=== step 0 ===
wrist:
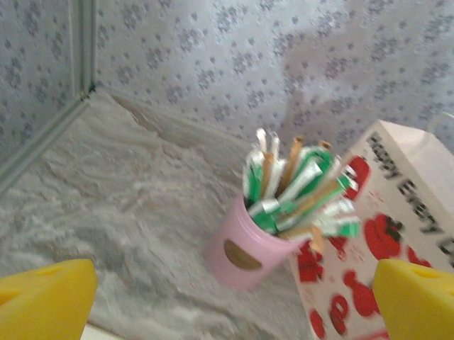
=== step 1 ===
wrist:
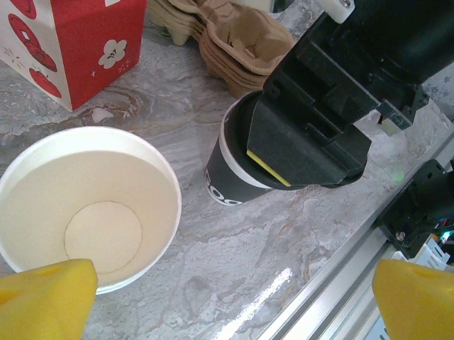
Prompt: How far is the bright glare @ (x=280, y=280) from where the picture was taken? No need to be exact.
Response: 0.31 meters

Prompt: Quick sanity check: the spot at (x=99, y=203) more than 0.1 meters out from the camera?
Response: Yes

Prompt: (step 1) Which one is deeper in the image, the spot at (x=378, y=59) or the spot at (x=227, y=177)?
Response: The spot at (x=227, y=177)

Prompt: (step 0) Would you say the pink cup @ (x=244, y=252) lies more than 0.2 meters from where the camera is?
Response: Yes

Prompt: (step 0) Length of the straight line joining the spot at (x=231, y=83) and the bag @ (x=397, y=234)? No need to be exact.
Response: 0.43 meters

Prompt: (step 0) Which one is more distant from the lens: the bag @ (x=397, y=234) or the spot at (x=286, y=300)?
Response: The spot at (x=286, y=300)

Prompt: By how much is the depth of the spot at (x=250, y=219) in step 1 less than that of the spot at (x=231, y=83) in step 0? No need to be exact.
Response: 0.27 meters

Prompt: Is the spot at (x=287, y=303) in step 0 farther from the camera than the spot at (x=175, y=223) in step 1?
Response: Yes

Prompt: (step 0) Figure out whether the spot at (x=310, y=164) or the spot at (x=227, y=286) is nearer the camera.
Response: The spot at (x=310, y=164)

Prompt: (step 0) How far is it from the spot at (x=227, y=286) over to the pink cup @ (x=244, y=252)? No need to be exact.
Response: 0.10 meters

